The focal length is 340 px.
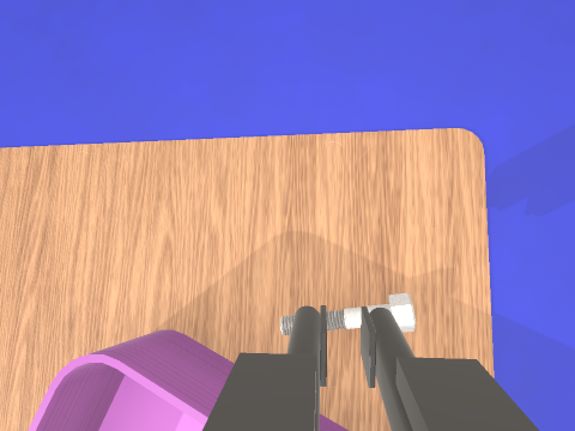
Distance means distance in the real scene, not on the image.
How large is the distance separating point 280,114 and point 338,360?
0.17 metres

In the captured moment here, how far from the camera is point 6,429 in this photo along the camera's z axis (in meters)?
0.25

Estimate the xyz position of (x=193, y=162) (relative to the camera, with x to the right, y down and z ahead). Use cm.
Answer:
(-6.7, -3.8, 24.5)

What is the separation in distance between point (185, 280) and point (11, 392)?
6.13 inches

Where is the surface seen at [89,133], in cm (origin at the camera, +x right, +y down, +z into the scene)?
(-15.4, -6.4, 27.2)

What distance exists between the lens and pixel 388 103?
0.718ft

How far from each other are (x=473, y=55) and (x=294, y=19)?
0.13m

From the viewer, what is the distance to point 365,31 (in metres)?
0.23

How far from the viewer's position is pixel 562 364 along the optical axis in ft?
0.58

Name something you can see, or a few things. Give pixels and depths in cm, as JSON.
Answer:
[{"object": "bolt", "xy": [352, 315], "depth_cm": 19.1}]

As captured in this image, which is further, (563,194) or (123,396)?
(123,396)

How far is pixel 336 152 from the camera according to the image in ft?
0.73

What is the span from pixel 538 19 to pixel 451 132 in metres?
0.09

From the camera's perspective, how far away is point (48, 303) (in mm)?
258

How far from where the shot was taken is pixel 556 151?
191 mm

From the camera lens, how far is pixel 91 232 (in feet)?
0.84
